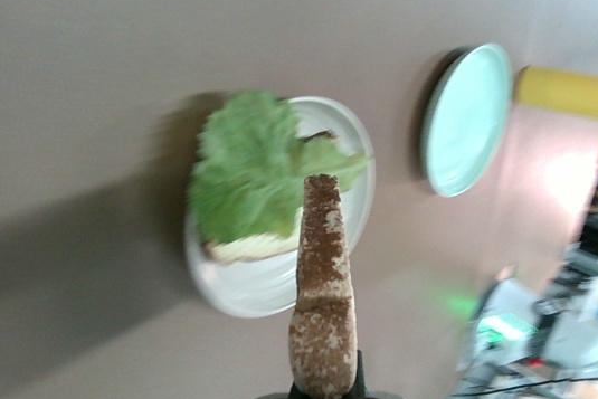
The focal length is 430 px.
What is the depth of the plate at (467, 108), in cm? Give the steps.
Real span ≈ 19.8 cm
Edges: (450, 196), (480, 47)
Span in pixels = √((480 − 450)² + (196 − 47)²) = 152 px
Depth = focal length × real span / span in pixels = 430 × 19.8 / 152 = 56.0 cm
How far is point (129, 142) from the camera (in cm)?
27.9
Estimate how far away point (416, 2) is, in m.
0.447
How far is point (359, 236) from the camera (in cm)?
51.6
